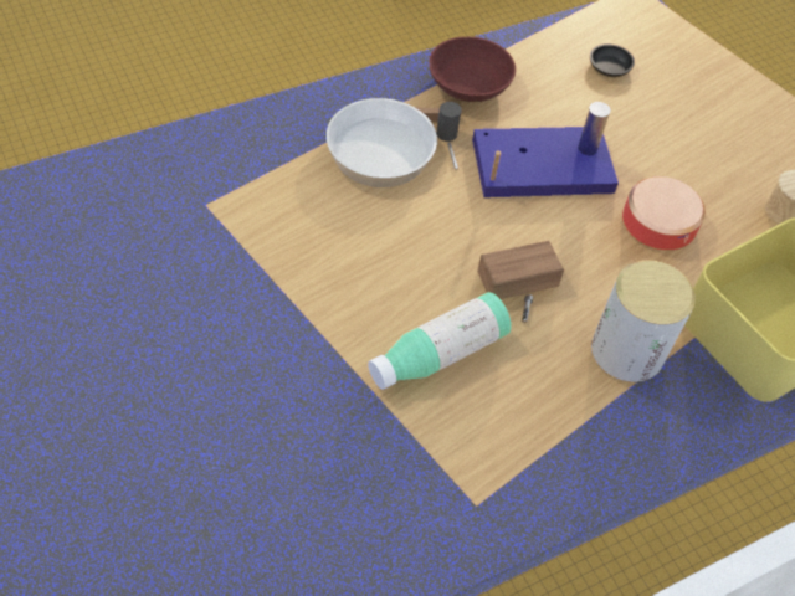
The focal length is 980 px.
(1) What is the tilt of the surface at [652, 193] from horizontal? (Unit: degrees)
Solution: 0
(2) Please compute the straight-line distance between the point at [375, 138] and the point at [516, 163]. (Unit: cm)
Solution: 16.7
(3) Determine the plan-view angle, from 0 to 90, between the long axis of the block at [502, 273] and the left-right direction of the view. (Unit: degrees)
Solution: 17
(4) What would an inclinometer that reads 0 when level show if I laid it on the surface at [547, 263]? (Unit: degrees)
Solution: 0
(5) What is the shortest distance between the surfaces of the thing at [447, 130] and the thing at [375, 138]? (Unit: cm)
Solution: 1.1
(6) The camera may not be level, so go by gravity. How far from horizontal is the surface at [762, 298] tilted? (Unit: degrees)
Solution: 0
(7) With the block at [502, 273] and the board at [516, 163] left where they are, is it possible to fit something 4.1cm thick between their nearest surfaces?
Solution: Yes.
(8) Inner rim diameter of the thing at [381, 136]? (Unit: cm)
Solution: 12.1
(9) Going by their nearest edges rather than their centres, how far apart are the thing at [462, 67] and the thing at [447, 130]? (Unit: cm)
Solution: 2.6
